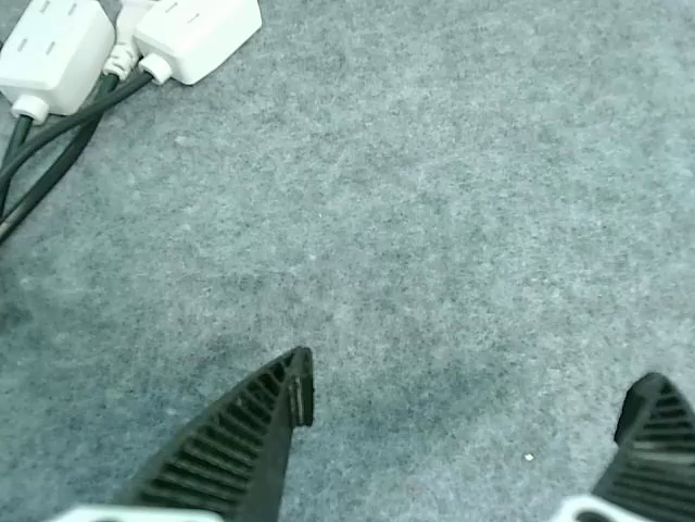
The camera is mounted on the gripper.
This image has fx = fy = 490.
| pixel (420, 48) depth (from camera) (inches) | 8.3 |
| sensor-to-pixel (660, 313) distance (inches) | 6.4 |
| pixel (180, 162) vs pixel (290, 481) depth delta (inches) | 1.6 |
| lens-to-pixel (431, 475) distance (inches) | 5.8 |
